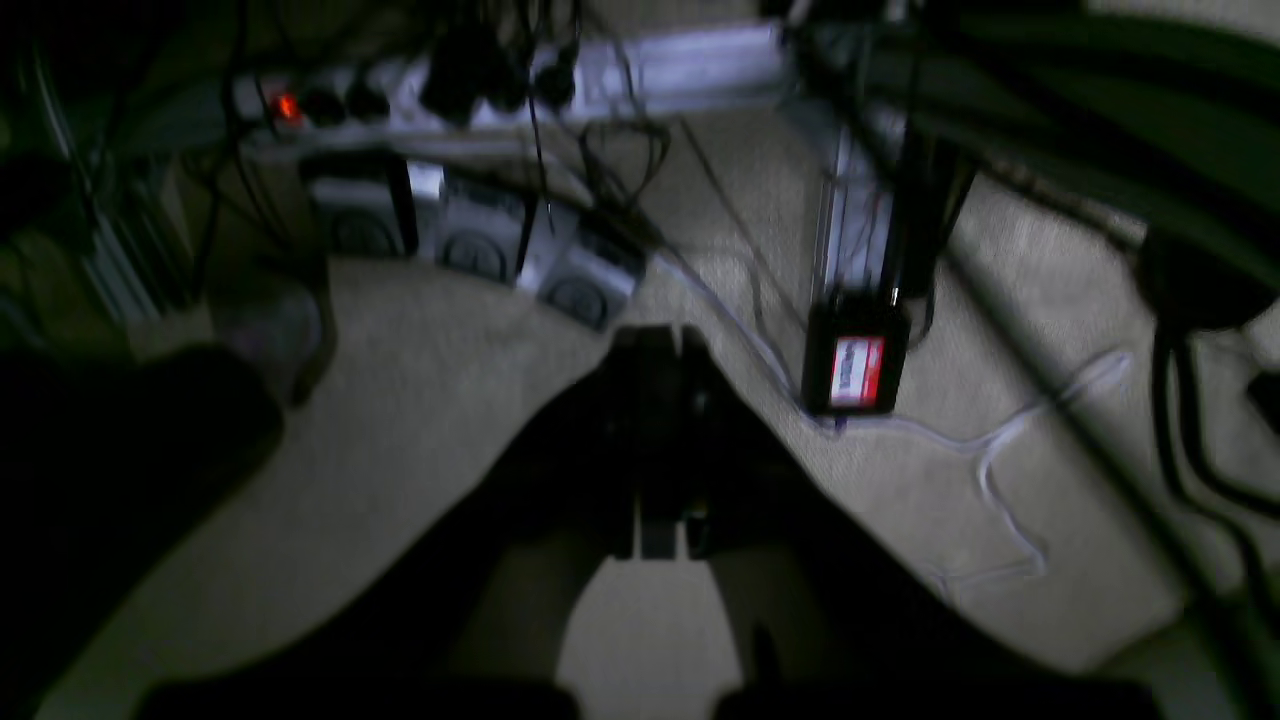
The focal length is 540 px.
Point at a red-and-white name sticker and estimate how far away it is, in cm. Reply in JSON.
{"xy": [860, 351], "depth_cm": 60.3}
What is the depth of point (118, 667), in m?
1.135
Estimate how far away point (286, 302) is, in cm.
64.9
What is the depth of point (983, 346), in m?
0.736
